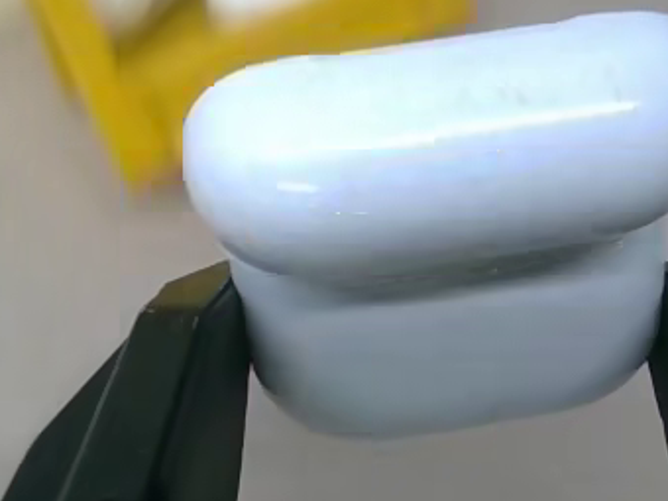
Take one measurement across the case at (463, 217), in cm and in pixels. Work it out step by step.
Actual span ≈ 4.3 cm
Edge pixels: (438, 40), (492, 419)
Apparent span = √((492 − 438)² + (419 − 40)²) = 383 px
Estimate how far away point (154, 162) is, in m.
0.194
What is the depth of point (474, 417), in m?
0.090
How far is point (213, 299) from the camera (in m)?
0.084
